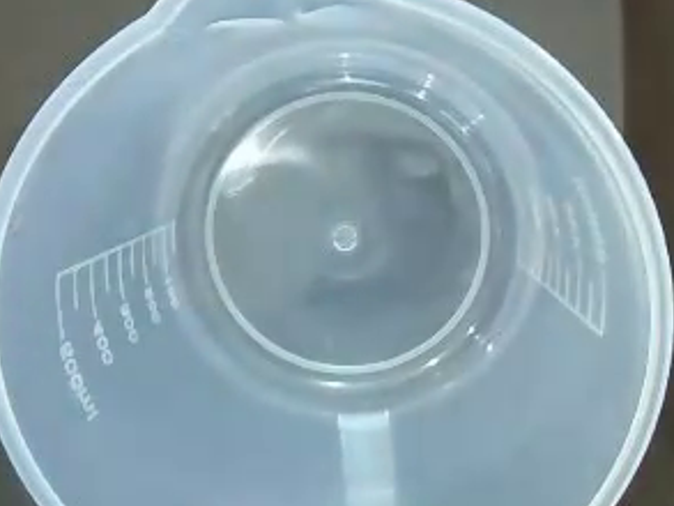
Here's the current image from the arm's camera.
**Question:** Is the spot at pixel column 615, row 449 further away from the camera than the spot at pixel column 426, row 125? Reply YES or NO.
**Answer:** NO

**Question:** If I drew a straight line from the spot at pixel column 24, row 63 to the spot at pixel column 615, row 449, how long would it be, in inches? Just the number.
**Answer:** 7.8

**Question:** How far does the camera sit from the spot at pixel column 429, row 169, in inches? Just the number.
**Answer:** 8.0

